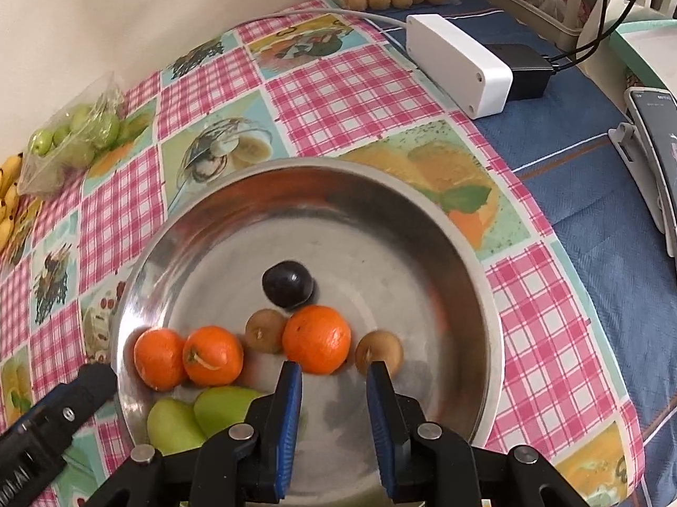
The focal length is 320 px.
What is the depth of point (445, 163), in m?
0.206
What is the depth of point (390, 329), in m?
0.182
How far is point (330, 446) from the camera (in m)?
0.170
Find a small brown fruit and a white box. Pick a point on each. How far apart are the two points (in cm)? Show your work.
Small brown fruit: pixel (379, 352), depth ≈ 15.8 cm
White box: pixel (459, 64), depth ≈ 18.8 cm
Difference across the image ≈ 21.5 cm
Depth difference = 18.8 − 15.8 = 3.0 cm
Total distance = √(difference across the image² + depth difference²) = √(21.5² + 3.0²) = 21.7 cm
